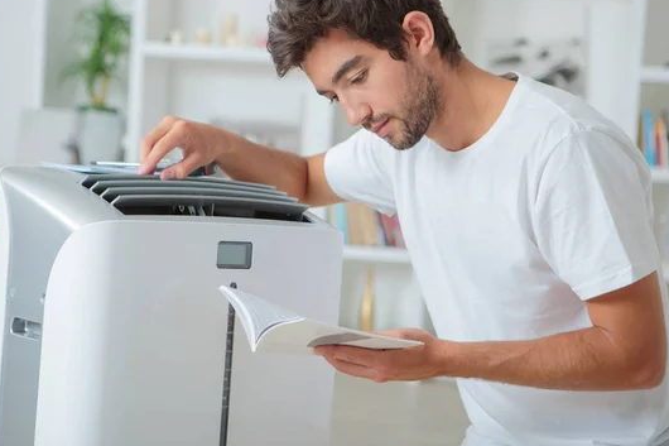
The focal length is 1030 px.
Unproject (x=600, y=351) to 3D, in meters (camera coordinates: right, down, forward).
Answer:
(0.36, 0.17, 1.39)

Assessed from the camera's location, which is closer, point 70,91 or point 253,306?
point 253,306

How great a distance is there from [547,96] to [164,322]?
2.23 feet

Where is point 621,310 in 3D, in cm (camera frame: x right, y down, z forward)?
(39, 12, 140)

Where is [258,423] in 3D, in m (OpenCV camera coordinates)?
(-0.10, 0.26, 1.33)

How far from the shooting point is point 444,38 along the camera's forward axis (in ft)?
5.36

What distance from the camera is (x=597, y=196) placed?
55.3 inches

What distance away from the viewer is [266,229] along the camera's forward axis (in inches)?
51.0

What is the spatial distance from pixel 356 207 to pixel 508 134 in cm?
243

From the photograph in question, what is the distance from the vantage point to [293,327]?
108cm

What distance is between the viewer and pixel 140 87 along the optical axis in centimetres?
400

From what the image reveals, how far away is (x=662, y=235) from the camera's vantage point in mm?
3962

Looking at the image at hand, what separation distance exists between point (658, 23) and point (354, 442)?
218cm

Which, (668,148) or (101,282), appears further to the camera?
(668,148)

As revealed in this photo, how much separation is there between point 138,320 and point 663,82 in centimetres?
297

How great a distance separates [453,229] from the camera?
5.33ft

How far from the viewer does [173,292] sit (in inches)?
48.2

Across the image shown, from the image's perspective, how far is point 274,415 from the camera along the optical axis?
4.39 feet

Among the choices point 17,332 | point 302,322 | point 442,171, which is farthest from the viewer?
point 442,171

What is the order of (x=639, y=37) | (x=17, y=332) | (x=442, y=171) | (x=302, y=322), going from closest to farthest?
1. (x=302, y=322)
2. (x=17, y=332)
3. (x=442, y=171)
4. (x=639, y=37)

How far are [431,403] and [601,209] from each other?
218 centimetres

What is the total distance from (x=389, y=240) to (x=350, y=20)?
8.12ft
